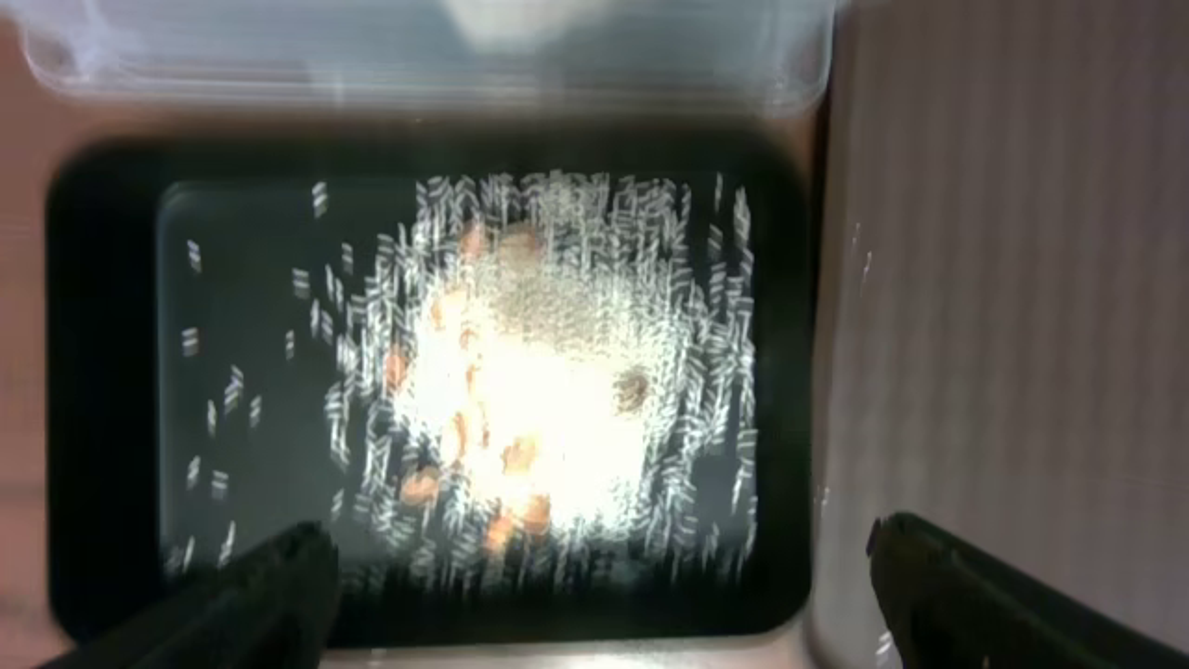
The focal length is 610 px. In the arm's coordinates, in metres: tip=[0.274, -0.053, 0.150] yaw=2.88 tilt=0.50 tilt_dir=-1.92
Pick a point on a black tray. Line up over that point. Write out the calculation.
Black tray: pixel (117, 471)
Spot straight below the gripper: (578, 431)
Gap right in the image ≈ -0.178 m
Gap up in the image ≈ -0.016 m
Image right, in the arm's axes = (cos(yaw), sin(yaw)) = (cos(2.88), sin(2.88)) = (-0.966, 0.259)
Image up, in the arm's axes = (-sin(yaw), cos(yaw)) = (-0.259, -0.966)
Move = gap right · image right + gap up · image up = -0.178 · (-0.966, 0.259) + (-0.016) · (-0.259, -0.966) = (0.176, -0.031) m
New position = tip + move = (0.274, -0.053) + (0.176, -0.031) = (0.450, -0.084) m
Length of the move = √(0.176² + (-0.031)²) = 0.179 m
Already lined up (within 0.02 m)? 0.179 ≥ 0.02, so no
